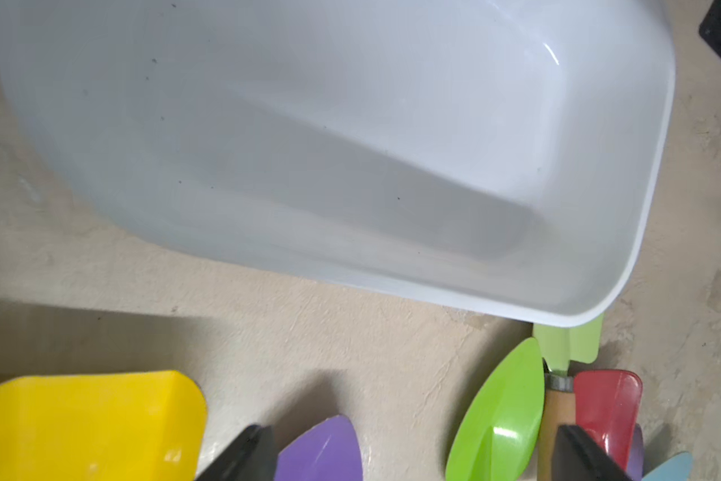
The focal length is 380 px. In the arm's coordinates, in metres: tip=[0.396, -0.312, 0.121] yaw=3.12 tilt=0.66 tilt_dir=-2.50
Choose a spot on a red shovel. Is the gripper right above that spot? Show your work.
Red shovel: at (609, 390)
Spot straight below the gripper: (309, 329)
Error right in the image: about 0.214 m
Error up in the image: about -0.077 m
Image right, in the arm's axes = (cos(yaw), sin(yaw)) = (cos(3.12), sin(3.12)) = (-1.000, 0.022)
Image up, in the arm's axes = (-sin(yaw), cos(yaw)) = (-0.022, -1.000)
Move = error right * image right + error up * image up = 0.214 * (-1.000, 0.022) + (-0.077) * (-0.022, -1.000) = (-0.212, 0.082) m
Target = tip + move = (0.396, -0.312) + (-0.212, 0.082) = (0.184, -0.230) m
Length of the move = sqrt((-0.212)^2 + 0.082^2) = 0.227 m
Lined up (within 0.02 m)? 0.227 >= 0.02, so no
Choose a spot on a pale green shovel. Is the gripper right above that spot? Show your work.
Pale green shovel: at (567, 346)
Spot straight below the gripper: (309, 329)
Error right in the image: about 0.183 m
Error up in the image: about -0.044 m
Image right, in the arm's axes = (cos(yaw), sin(yaw)) = (cos(3.12), sin(3.12)) = (-1.000, 0.022)
Image up, in the arm's axes = (-sin(yaw), cos(yaw)) = (-0.022, -1.000)
Move = error right * image right + error up * image up = 0.183 * (-1.000, 0.022) + (-0.044) * (-0.022, -1.000) = (-0.182, 0.048) m
Target = tip + move = (0.396, -0.312) + (-0.182, 0.048) = (0.214, -0.264) m
Length of the move = sqrt((-0.182)^2 + 0.048^2) = 0.188 m
Lined up (within 0.02 m)? 0.188 >= 0.02, so no
